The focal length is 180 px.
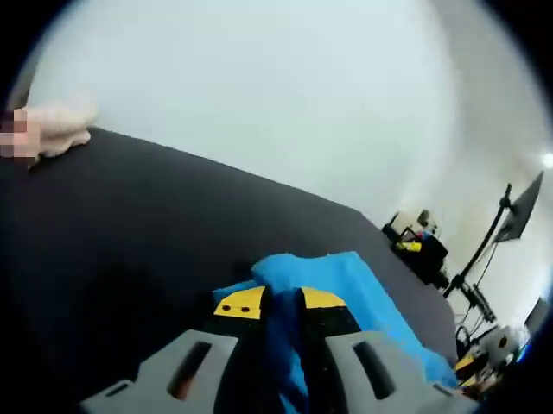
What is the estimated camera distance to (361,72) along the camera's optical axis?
427 millimetres

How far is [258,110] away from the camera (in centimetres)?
39.3

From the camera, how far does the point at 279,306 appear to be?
0.365 ft

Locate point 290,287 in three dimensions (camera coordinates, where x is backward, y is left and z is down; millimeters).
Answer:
(-121, -8, 57)

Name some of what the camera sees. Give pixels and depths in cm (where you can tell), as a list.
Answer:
- pale pink crumpled cloth (56, 129)
- dark matte bench (130, 224): 12.9 cm
- stand (490, 232)
- bright blue fabric cloth (346, 285)

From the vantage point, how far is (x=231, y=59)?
0.949 ft

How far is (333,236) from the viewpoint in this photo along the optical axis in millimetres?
374

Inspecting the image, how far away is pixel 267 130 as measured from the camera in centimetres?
43.4

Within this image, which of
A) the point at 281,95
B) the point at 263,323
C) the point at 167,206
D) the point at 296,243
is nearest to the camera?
the point at 263,323

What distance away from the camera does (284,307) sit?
0.360 feet

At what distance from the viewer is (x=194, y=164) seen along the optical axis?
1.102ft

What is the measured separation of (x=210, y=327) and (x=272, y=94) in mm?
454

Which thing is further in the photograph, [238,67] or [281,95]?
[281,95]

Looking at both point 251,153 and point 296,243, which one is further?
point 251,153

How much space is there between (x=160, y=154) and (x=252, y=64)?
280 millimetres

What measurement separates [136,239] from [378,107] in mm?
760

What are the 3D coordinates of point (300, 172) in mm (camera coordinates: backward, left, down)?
(-559, -64, -107)

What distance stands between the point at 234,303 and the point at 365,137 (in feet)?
2.259
